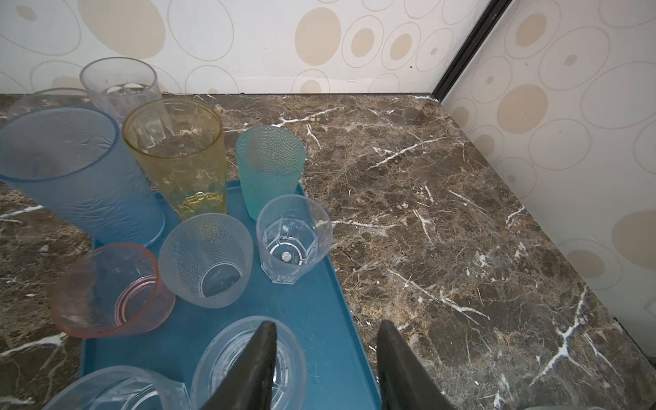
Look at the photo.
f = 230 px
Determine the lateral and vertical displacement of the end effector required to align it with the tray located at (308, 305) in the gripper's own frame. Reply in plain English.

Move the gripper 19mm left and 154mm down.

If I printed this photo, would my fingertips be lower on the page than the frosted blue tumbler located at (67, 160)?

Yes.

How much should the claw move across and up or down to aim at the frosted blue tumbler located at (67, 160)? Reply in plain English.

Roughly 241mm left and 27mm up.

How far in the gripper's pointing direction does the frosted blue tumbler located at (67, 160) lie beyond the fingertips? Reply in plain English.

About 154mm along the axis.

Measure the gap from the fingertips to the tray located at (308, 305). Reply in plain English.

I estimate 218mm.

